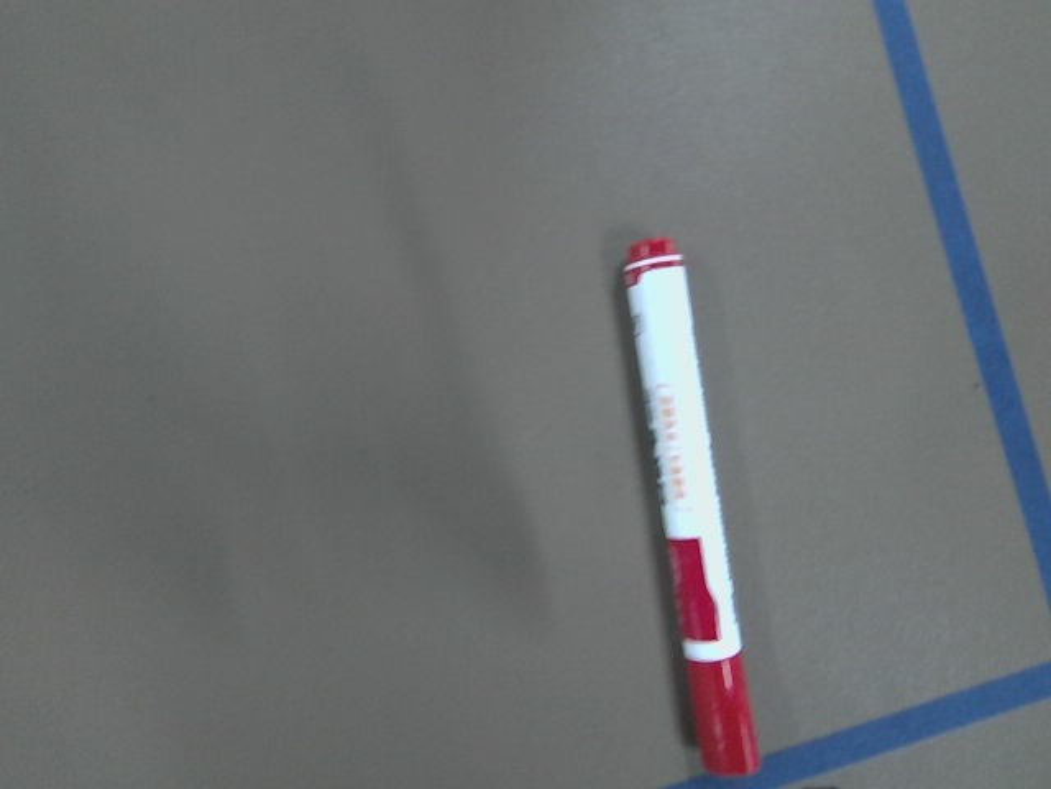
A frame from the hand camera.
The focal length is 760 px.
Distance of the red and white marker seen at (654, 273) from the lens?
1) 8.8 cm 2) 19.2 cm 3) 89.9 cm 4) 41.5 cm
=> 2
